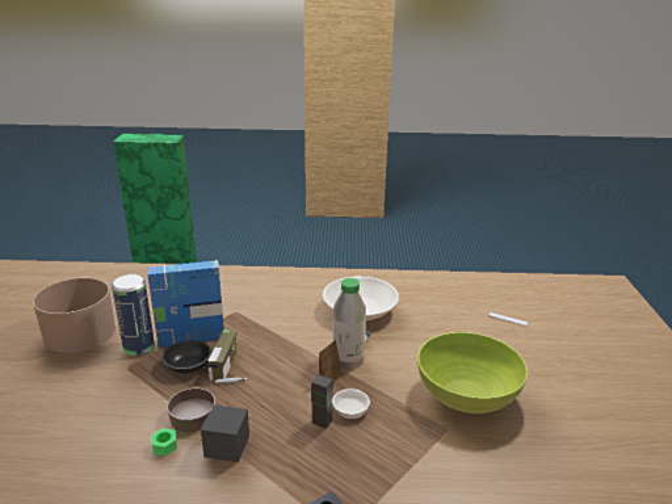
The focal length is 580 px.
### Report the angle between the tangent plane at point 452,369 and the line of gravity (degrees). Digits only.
51

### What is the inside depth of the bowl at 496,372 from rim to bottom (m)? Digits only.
0.062

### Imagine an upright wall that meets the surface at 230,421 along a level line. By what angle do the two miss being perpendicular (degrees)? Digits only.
0

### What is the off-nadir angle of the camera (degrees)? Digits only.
64

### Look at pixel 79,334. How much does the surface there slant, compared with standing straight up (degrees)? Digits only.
1

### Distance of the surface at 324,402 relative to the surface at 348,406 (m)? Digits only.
0.072

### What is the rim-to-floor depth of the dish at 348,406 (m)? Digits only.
0.013

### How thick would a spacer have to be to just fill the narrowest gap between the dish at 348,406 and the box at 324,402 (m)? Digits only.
0.009

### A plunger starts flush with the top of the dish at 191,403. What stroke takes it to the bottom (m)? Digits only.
0.019

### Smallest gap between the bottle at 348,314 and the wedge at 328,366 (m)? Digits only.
0.012

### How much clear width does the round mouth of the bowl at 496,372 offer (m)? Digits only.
0.159

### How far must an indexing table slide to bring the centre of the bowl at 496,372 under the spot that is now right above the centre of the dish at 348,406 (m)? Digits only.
0.186

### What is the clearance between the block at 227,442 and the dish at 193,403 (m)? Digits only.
0.017

